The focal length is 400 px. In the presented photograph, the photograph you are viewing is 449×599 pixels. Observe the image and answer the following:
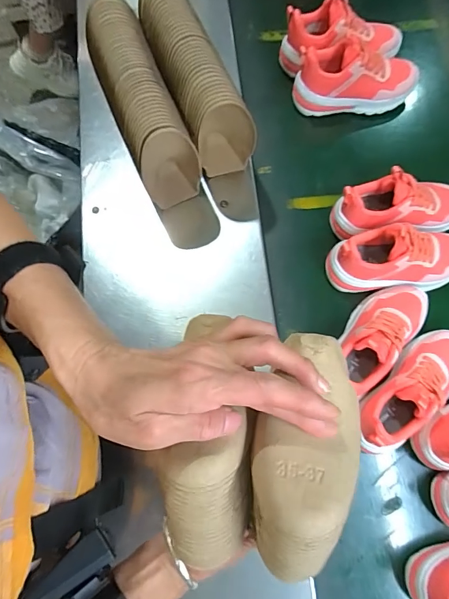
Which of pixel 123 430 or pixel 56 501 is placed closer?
pixel 123 430

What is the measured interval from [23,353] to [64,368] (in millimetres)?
82

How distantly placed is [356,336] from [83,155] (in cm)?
51.3

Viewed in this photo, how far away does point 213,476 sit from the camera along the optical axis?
23.8 cm

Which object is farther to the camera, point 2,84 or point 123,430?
point 2,84

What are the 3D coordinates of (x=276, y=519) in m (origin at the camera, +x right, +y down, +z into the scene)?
(0.031, 0.131, 0.226)

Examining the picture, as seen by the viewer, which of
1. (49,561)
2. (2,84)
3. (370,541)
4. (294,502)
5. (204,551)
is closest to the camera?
(294,502)

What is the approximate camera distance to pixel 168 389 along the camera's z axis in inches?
8.57

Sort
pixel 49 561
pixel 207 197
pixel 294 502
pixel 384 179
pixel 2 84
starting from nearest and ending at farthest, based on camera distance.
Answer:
pixel 294 502
pixel 49 561
pixel 384 179
pixel 207 197
pixel 2 84

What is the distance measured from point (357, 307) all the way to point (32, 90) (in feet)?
4.797

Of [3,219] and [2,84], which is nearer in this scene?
[3,219]

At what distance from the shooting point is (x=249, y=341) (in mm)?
249

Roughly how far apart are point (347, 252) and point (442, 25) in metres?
0.541

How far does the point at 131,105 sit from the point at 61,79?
1160 millimetres

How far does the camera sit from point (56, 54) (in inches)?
55.72

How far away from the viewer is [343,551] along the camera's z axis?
47.5 centimetres

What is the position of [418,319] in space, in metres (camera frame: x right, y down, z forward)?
(0.273, 0.031, 0.537)

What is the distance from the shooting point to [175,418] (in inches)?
8.85

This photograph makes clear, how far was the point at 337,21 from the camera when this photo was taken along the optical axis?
0.637m

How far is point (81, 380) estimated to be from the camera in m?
0.246

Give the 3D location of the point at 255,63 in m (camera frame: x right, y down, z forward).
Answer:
(0.063, -0.435, 0.768)

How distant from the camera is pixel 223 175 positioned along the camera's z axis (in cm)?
63.3

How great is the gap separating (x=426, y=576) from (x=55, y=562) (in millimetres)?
402
